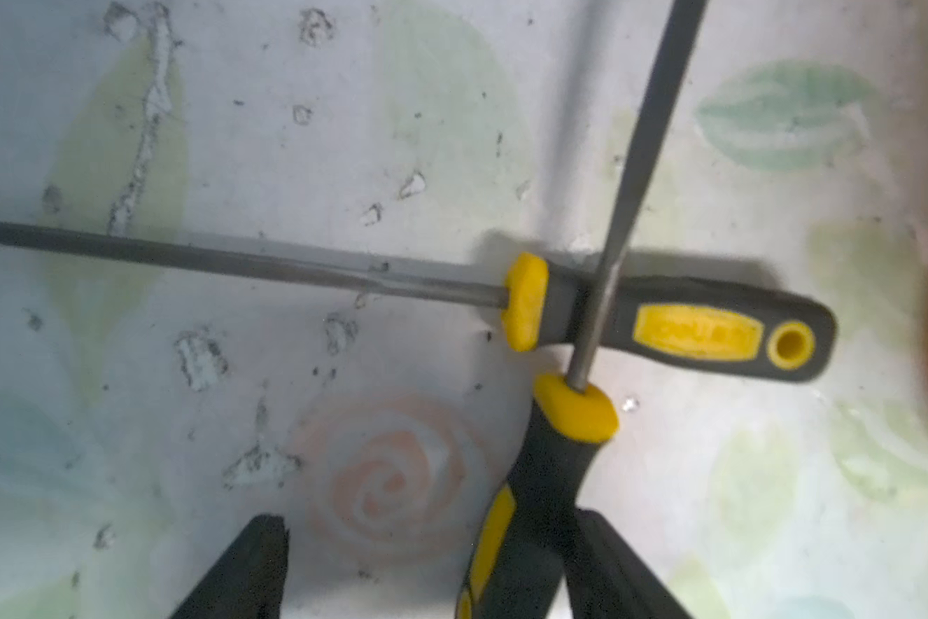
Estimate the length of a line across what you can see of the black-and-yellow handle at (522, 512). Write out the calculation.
True size ≈ 1.5 cm
Opposite edges: (493, 502), (573, 531)
Size in pixels = √((573 − 493)² + (531 − 502)²) = 85 px
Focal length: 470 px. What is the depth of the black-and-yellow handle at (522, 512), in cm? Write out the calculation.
Distance from the camera = focal length × true size / size in pixels = 470 × 1.5 / 85 = 8.3 cm
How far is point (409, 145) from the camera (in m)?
0.087
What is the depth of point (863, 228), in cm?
9.3
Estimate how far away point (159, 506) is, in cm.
9.6
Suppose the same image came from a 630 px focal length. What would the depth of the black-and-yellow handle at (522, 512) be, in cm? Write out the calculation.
Distance from the camera = focal length × true size / size in pixels = 630 × 1.5 / 85 = 11.1 cm
